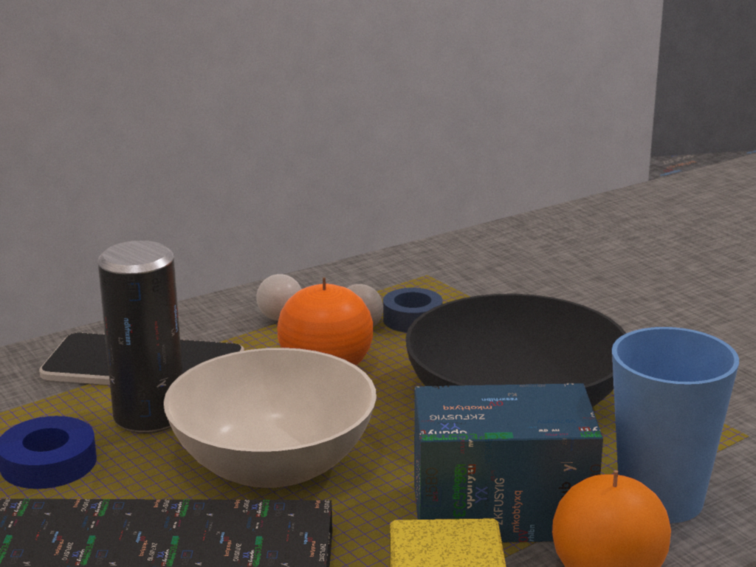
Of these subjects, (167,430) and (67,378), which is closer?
(167,430)

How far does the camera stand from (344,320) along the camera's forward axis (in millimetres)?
1009

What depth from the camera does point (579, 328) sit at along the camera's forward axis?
104.3 centimetres

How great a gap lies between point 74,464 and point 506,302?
0.365m

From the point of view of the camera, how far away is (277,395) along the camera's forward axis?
3.186 feet

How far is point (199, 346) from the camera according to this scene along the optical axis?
1.074 m

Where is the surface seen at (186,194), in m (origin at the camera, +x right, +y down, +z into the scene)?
(-0.203, -0.094, 1.403)

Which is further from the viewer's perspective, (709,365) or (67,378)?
(67,378)

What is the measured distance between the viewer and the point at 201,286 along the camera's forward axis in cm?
145.4

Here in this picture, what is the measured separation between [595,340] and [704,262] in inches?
10.51

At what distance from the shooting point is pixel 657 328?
2.865 feet

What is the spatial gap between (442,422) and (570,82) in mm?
910

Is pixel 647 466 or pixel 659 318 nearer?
pixel 647 466

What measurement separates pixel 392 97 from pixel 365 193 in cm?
11.6

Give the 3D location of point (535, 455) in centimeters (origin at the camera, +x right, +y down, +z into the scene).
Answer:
(9.7, 10.6, 81.3)

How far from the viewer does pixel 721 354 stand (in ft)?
2.800

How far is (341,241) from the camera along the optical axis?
5.046ft
